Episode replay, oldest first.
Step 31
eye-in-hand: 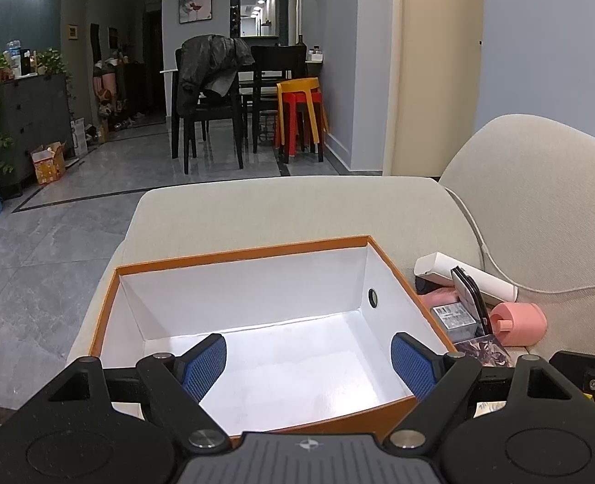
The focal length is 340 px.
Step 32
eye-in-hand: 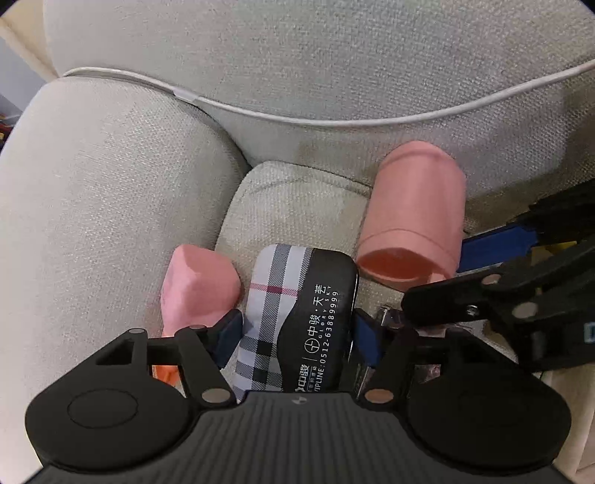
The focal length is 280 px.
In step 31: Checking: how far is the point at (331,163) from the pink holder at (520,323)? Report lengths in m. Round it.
2.38
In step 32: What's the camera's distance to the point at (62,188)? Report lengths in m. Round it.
0.14
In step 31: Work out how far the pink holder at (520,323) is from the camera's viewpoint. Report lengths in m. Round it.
0.40
